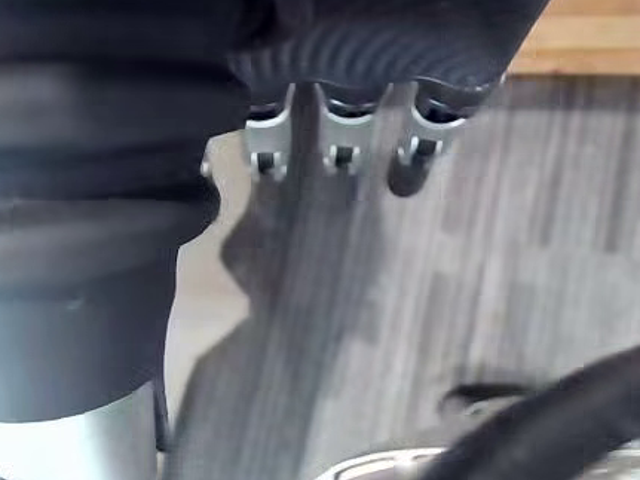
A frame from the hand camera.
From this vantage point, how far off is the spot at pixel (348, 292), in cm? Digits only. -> 60.0
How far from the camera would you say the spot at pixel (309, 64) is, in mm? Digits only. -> 79
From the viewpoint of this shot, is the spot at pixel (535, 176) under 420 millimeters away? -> No.
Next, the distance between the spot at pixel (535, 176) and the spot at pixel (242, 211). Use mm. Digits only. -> 391
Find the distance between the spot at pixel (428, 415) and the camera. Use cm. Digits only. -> 53.7
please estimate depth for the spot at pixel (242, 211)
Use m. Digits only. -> 0.666
